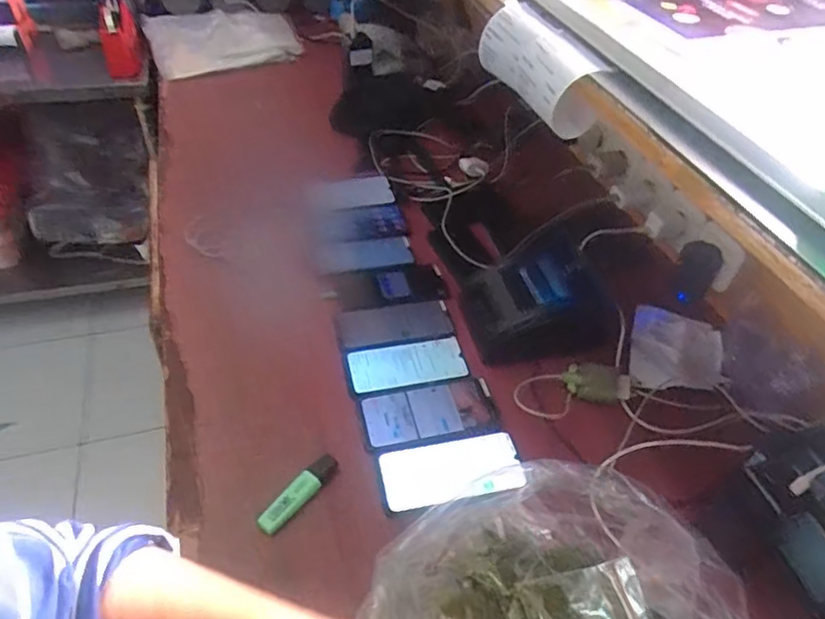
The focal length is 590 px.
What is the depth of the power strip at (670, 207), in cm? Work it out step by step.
Edge pixels: (582, 136), (734, 277)
True size across the line of sight ≈ 32.1 cm
Size in pixels = √((734 - 582)² + (277 - 136)²) = 207 px
Distance from the camera = focal length · true size / size in pixels = 590 · 32.1 / 207 = 91.5 cm
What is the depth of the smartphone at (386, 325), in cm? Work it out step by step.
Edge pixels: (336, 333), (449, 316)
True size across the line of sight ≈ 16.3 cm
Size in pixels = √((449 - 336)² + (333 - 316)²) = 114 px
Distance from the camera = focal length · true size / size in pixels = 590 · 16.3 / 114 = 84.4 cm
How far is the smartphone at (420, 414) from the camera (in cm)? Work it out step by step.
Edge pixels: (363, 425), (491, 400)
True size across the line of sight ≈ 16.5 cm
Size in pixels = √((491 - 363)² + (425 - 400)²) = 130 px
Distance from the camera = focal length · true size / size in pixels = 590 · 16.5 / 130 = 74.9 cm
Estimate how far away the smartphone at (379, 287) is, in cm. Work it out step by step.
Edge pixels: (326, 294), (443, 279)
True size across the line of sight ≈ 17.8 cm
Size in pixels = √((443 - 326)² + (294 - 279)²) = 118 px
Distance from the camera = focal length · true size / size in pixels = 590 · 17.8 / 118 = 89.0 cm
